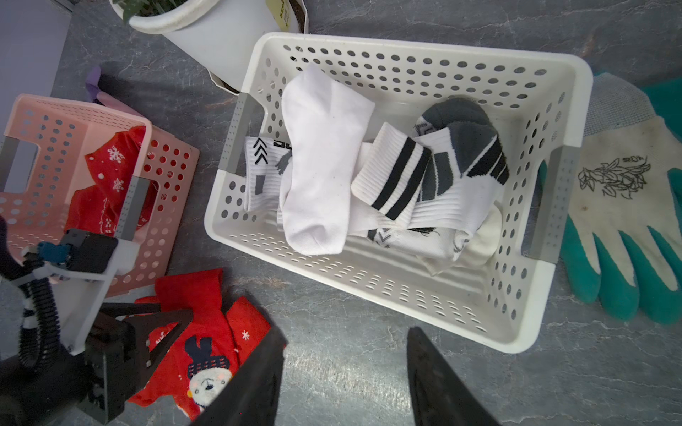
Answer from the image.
the point at x=102, y=280 depth	8 inches
the point at x=102, y=280 / the point at x=587, y=253 distance	17 inches
straight-line distance the point at x=63, y=141 to the point at x=224, y=271	14 inches
the point at x=374, y=336 range from camera	10 inches
